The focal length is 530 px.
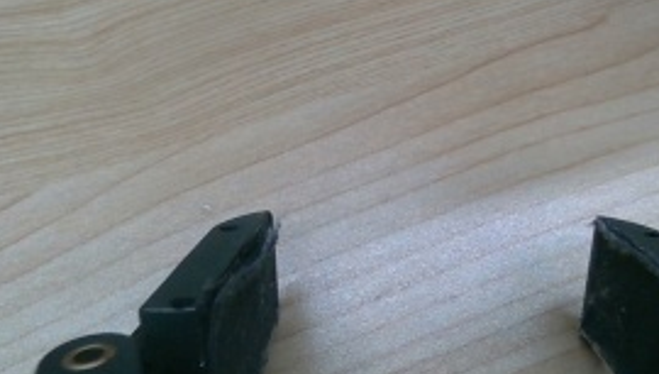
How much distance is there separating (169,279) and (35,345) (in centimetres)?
5.5

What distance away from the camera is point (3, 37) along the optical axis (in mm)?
160

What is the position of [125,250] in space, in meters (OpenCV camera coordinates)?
(-0.044, 0.014, 0.120)

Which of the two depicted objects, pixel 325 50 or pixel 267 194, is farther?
pixel 325 50

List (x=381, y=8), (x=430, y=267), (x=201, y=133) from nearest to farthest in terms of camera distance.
1. (x=430, y=267)
2. (x=201, y=133)
3. (x=381, y=8)

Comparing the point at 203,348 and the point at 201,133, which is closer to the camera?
the point at 203,348

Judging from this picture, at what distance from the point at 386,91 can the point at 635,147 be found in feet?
0.209

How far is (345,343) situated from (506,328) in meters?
0.033

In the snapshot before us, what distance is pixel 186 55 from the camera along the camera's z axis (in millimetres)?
152

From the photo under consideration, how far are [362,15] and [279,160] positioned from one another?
0.179 feet

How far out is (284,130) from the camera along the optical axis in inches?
5.30

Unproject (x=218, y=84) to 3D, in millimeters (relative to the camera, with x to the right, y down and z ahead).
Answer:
(-29, -27, 145)

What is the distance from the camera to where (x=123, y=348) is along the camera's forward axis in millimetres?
66

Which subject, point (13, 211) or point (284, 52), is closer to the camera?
point (13, 211)

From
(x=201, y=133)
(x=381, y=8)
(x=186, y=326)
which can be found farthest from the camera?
(x=381, y=8)

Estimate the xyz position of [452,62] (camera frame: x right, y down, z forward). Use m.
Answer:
(0.034, -0.034, 0.144)

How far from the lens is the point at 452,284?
0.356ft

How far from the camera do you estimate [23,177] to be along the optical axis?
0.435 feet

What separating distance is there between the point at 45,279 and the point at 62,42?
73mm

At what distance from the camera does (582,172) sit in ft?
0.398

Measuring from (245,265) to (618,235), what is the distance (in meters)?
0.058

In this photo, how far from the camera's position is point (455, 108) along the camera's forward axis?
135 mm

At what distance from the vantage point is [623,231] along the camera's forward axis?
0.080 m
